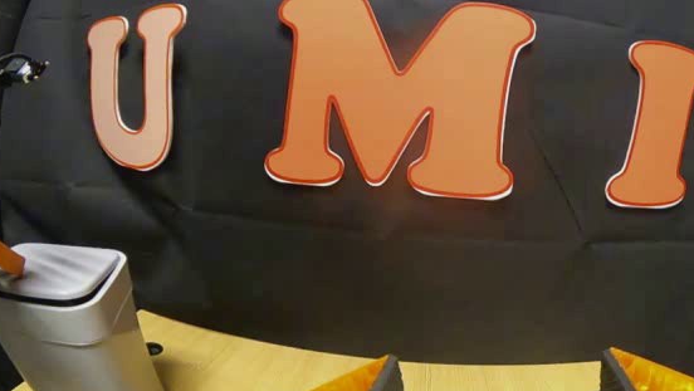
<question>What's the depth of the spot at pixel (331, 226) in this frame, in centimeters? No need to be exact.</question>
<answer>The depth is 62 centimeters.</answer>
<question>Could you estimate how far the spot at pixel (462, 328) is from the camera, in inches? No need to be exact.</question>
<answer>About 25 inches.</answer>
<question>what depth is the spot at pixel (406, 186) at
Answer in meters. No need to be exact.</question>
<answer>Close to 0.57 meters.</answer>
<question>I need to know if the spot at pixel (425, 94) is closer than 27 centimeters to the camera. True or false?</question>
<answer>false</answer>
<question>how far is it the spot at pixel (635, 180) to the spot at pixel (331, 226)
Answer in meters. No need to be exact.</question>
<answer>~0.48 meters</answer>
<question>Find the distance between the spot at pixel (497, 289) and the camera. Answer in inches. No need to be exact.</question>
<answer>The spot at pixel (497, 289) sits about 23 inches away.</answer>
